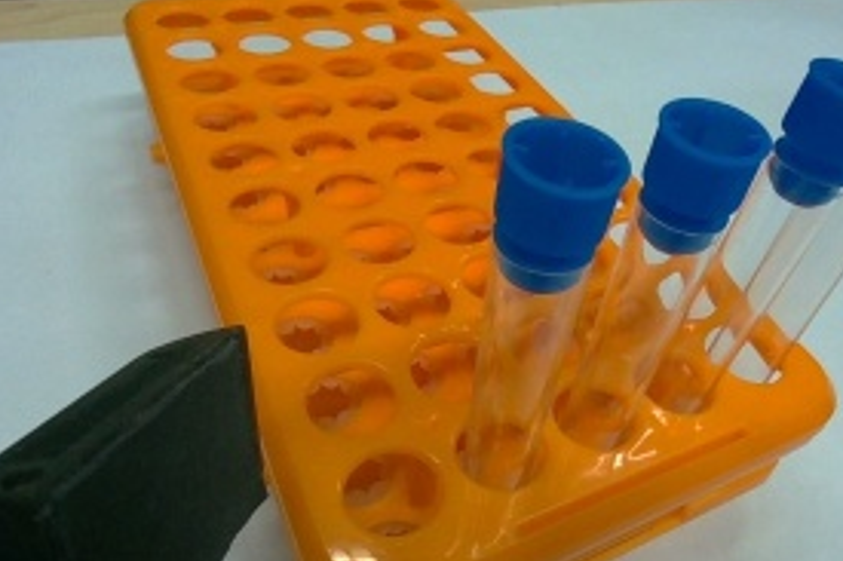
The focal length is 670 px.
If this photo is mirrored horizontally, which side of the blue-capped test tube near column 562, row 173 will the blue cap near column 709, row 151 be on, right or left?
Left.
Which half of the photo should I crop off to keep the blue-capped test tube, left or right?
Left.
